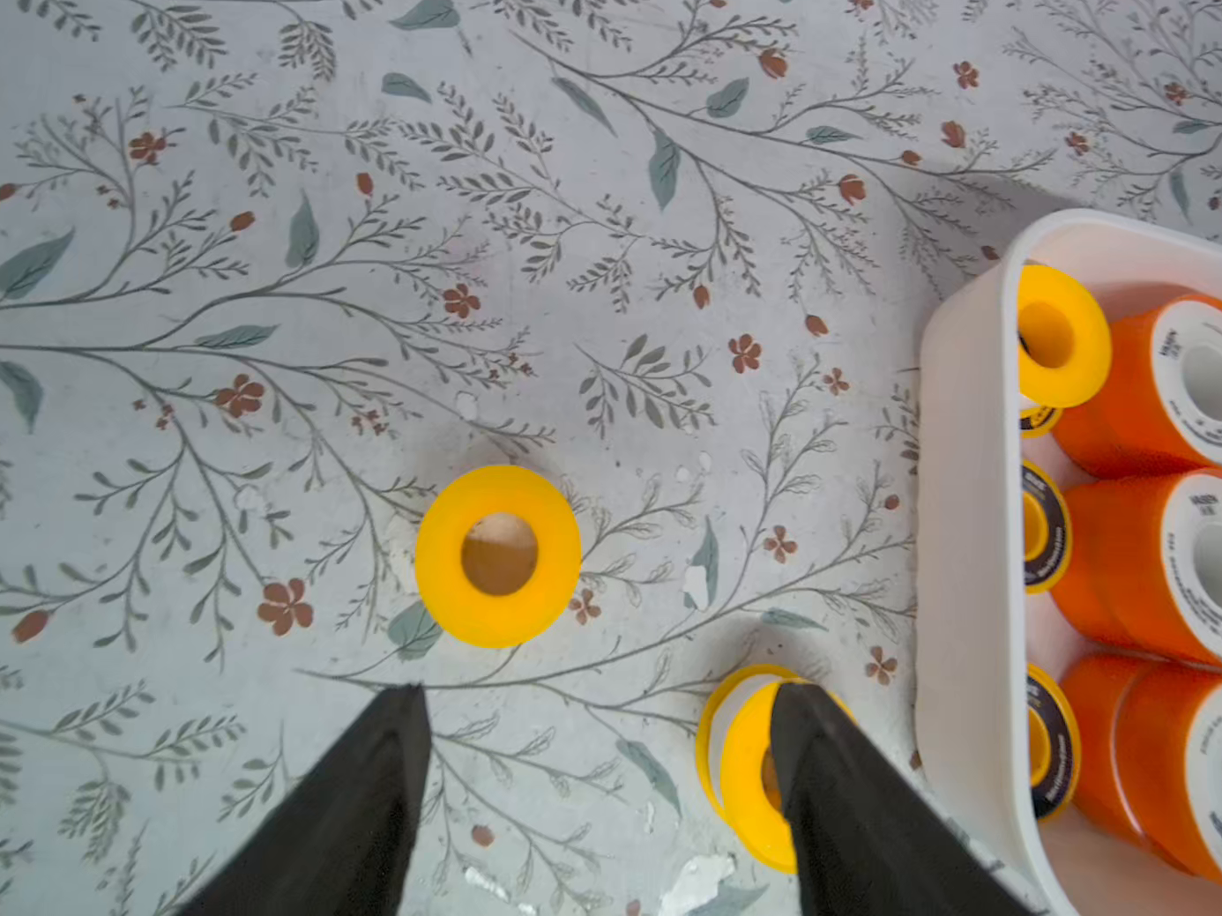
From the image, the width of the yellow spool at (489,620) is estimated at 6 centimetres.
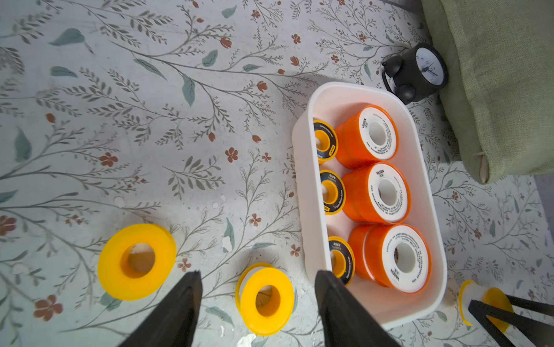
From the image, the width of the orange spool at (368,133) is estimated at 8 centimetres.
